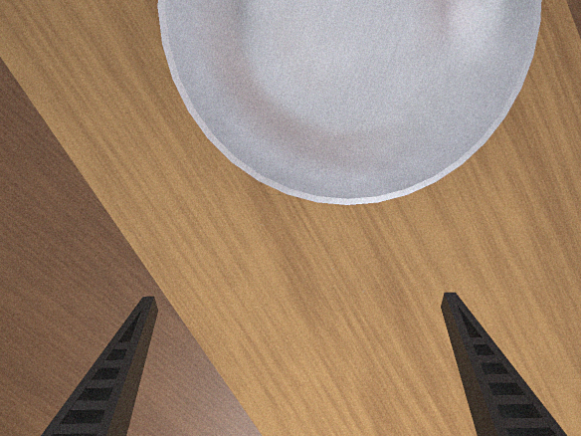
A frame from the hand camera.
* **the bowl @ (348, 73) depth estimate:** 255 millimetres
* **farther from lens, the spot at pixel (1, 348) or the spot at pixel (393, 192):** The spot at pixel (1, 348)
* **real distance the bowl @ (348, 73) to the spot at pixel (1, 348):** 251 millimetres
* **estimated depth of the spot at pixel (240, 216):** 274 millimetres
